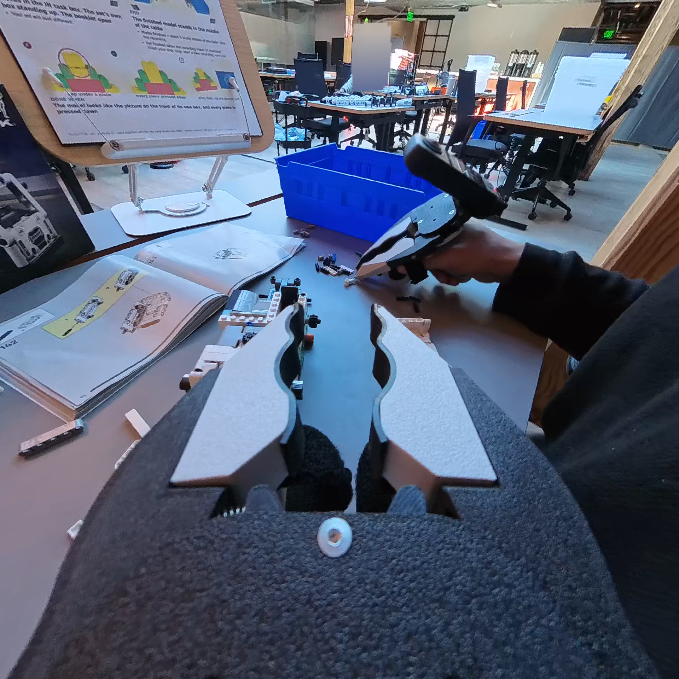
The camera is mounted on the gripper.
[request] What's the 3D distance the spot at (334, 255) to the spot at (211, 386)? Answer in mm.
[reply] 404
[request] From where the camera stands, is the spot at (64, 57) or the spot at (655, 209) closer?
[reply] spot at (64, 57)
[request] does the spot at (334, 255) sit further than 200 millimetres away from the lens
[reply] yes
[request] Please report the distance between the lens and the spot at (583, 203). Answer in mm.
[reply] 3277
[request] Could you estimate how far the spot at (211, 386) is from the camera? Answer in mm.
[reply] 87
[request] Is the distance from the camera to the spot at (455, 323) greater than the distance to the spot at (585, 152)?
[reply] no
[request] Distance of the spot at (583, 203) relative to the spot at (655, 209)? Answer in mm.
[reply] 3732
